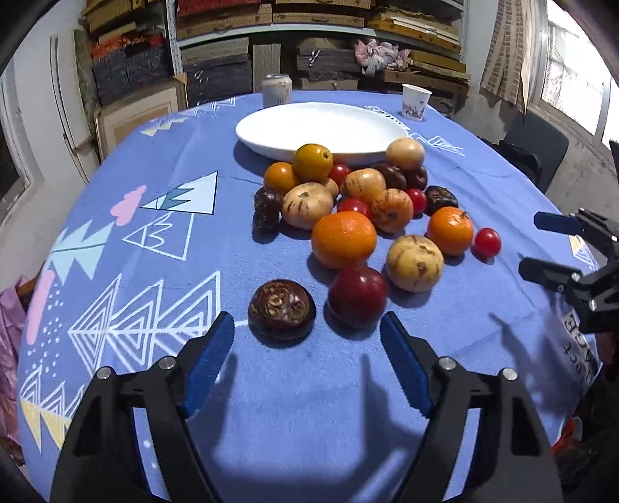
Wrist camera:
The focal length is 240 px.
Query: Can you tell whether the dark brown fruit at [282, 310] is broader than 9 cm? Return a boolean.
Result: False
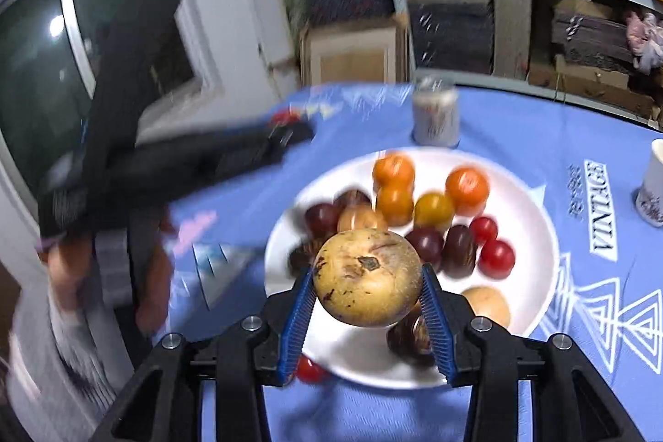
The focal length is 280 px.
Query: Can you tell whether the tan fruit at [367, 274] is broader than 7 cm? Return a boolean.
Result: False
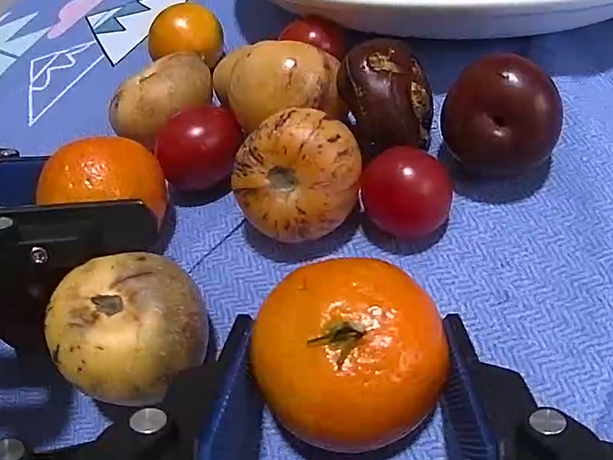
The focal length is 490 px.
Query: Can you tell whether the red tomato at [407, 189] is broader than 5.9 cm? Return a boolean.
Result: False
